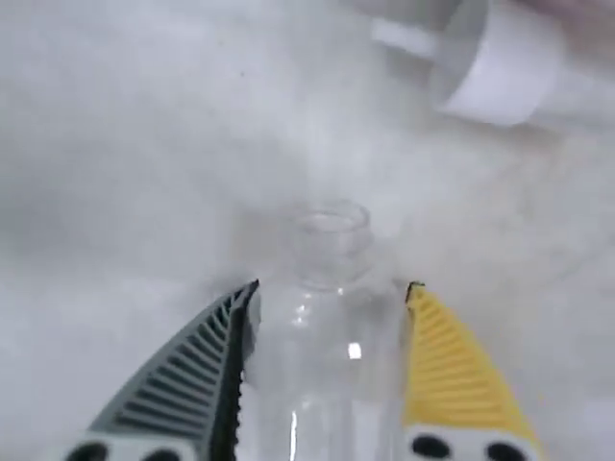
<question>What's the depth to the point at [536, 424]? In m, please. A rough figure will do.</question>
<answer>0.15 m</answer>
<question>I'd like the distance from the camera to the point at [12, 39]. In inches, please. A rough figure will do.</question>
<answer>4 in</answer>
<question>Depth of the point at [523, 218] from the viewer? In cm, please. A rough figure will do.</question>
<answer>12 cm</answer>
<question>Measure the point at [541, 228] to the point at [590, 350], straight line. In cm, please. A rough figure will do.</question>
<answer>5 cm</answer>
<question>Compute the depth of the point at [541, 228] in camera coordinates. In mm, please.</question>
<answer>121 mm</answer>
